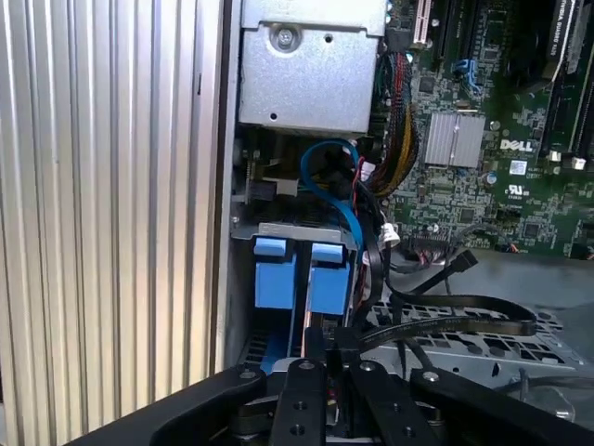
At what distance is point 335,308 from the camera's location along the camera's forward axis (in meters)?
0.203

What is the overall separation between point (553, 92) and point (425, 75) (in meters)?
0.103

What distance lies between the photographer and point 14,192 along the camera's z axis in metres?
0.368

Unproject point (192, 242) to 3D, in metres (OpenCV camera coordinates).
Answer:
(-0.105, 0.016, 0.366)

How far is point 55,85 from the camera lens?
1.131ft

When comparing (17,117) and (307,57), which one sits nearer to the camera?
(307,57)

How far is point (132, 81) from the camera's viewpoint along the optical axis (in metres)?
0.339

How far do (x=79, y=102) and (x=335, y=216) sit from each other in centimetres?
28.1

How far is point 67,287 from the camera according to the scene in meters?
0.383

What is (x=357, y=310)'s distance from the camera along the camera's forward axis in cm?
26.0

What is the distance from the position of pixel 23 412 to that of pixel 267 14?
500 millimetres

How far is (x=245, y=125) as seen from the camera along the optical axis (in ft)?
0.608

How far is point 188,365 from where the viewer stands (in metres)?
0.394

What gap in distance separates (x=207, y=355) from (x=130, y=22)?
13.06 inches

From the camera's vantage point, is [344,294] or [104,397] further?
[104,397]

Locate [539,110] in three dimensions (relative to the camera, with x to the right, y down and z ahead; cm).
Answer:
(19.9, -9.6, 29.9)

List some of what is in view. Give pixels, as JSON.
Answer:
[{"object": "flat black cable", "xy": [464, 325]}, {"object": "blue wire", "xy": [304, 168]}]

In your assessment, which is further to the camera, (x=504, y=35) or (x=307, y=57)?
(x=504, y=35)
